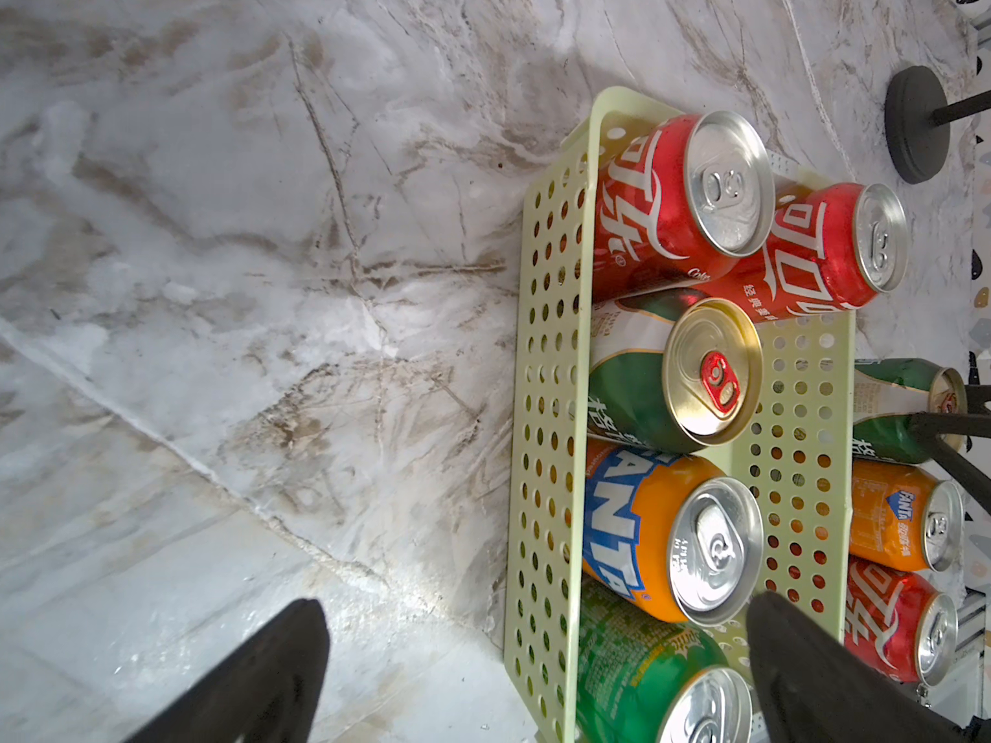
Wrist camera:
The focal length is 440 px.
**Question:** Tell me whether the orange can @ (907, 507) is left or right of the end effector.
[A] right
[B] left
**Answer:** A

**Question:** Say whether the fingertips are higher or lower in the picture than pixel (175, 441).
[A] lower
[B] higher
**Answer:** A

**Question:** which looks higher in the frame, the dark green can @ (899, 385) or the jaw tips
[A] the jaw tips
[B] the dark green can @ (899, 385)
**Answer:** B

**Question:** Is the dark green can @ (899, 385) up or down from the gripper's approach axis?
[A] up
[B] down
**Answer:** B

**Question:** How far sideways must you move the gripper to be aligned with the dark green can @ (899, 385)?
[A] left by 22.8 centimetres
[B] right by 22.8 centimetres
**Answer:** B

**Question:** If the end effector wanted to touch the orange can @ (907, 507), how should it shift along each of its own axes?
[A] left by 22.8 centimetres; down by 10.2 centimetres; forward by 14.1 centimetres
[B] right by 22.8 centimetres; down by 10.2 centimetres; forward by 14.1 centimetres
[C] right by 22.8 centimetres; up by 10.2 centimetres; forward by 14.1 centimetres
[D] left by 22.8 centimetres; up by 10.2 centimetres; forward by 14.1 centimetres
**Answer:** B

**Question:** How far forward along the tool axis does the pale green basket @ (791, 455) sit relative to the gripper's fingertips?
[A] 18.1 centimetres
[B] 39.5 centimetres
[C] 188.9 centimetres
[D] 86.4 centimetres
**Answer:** A

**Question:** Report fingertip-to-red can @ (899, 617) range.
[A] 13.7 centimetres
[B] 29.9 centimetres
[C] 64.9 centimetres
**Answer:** B

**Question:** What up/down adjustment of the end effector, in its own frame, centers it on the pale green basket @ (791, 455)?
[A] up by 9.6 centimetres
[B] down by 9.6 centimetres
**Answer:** B

